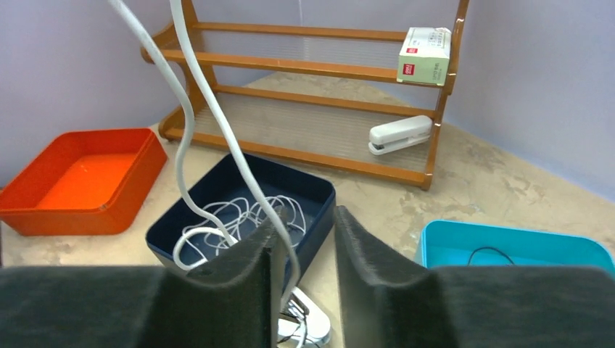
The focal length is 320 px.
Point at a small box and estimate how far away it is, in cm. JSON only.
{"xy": [426, 48], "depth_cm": 36.2}
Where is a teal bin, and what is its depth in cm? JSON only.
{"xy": [500, 246], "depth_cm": 37.0}
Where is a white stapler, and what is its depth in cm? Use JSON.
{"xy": [398, 134], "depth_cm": 48.5}
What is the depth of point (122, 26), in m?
0.579
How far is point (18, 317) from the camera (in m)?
0.031
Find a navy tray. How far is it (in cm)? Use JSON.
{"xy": [220, 186], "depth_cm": 48.0}
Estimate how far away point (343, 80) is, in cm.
72.6
